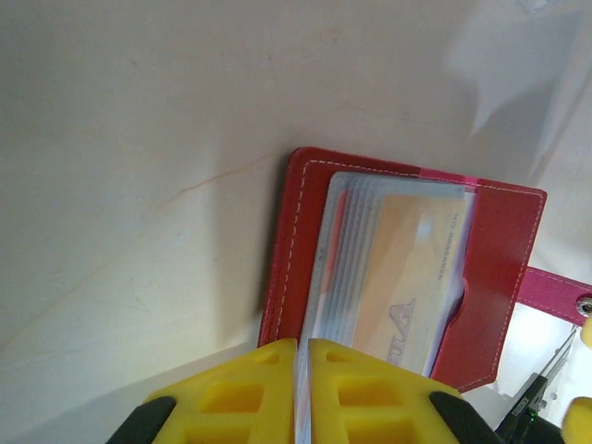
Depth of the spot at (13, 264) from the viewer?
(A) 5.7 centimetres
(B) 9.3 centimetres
A
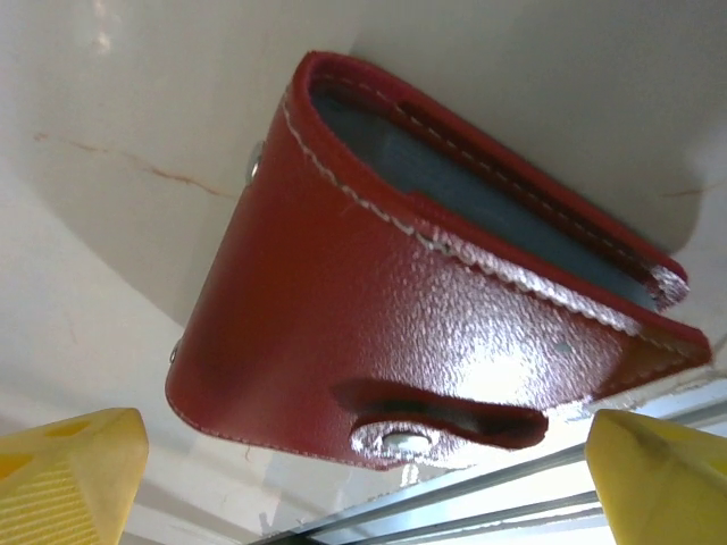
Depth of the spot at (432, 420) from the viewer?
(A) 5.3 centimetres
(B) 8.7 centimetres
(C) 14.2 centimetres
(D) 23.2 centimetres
B
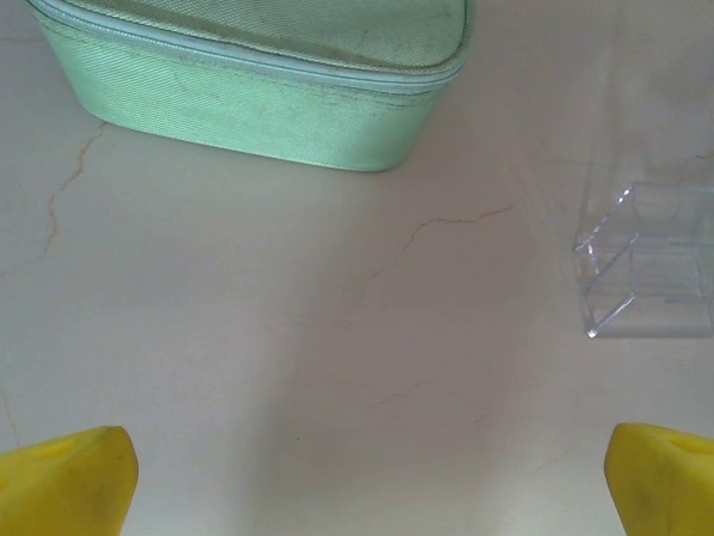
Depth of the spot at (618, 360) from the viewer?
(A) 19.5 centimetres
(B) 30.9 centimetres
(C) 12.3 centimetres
B
